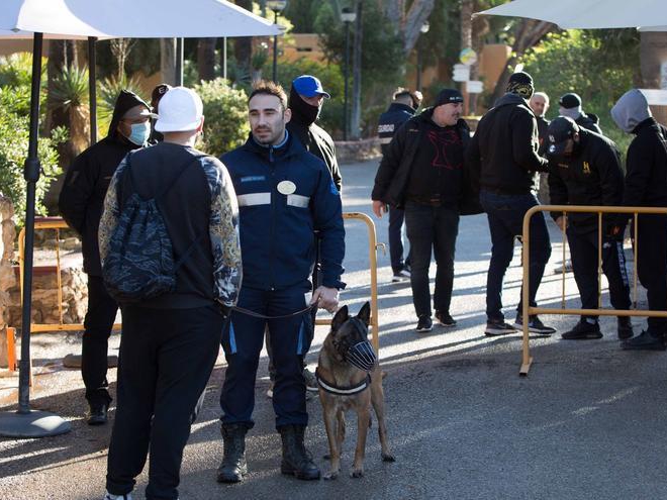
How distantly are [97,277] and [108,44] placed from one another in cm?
2073

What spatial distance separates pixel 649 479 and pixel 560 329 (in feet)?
13.5

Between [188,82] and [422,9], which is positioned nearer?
[188,82]

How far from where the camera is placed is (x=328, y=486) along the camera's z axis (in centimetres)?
599

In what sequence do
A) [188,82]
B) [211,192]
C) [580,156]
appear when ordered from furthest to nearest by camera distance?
[188,82]
[580,156]
[211,192]

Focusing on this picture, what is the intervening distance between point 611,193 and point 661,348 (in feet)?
3.83

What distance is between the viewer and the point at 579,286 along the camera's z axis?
9520 mm

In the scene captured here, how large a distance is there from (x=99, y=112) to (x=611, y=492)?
11300mm

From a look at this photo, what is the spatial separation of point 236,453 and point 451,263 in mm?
4260

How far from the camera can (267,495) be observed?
585 centimetres

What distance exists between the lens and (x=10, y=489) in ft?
19.7

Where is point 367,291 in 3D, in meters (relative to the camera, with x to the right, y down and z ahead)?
(0.33, 0.41, 12.35)

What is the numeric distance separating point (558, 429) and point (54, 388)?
336cm

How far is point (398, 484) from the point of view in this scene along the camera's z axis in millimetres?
5995

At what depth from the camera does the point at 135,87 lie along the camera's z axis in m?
18.7

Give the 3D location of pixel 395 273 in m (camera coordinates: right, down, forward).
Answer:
(0.65, 0.24, 13.08)

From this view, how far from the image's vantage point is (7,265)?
30.2 feet

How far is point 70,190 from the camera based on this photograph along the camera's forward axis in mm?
7026

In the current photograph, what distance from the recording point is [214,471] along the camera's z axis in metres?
6.27

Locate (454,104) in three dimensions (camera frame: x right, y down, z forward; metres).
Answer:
(0.95, -1.14, 9.85)

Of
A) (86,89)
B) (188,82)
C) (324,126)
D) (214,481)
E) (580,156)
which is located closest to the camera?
(214,481)

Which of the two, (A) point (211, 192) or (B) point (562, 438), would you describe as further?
(B) point (562, 438)

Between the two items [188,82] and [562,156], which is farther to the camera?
[188,82]
